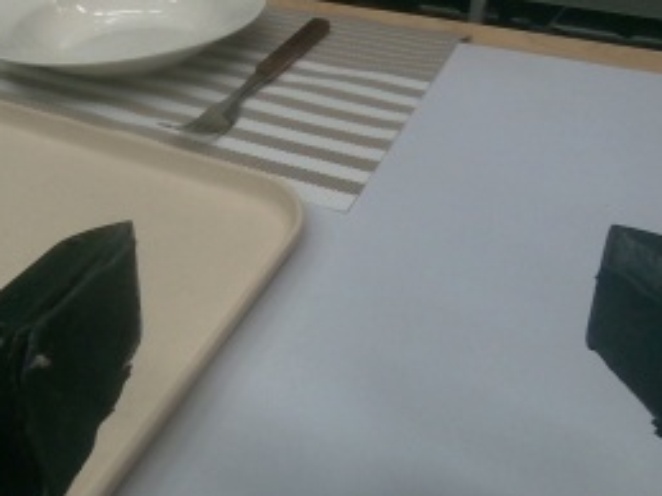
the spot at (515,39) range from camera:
483mm
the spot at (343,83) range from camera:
372mm
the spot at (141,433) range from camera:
174mm
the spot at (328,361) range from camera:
209mm
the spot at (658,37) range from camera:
1849mm
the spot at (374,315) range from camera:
225mm
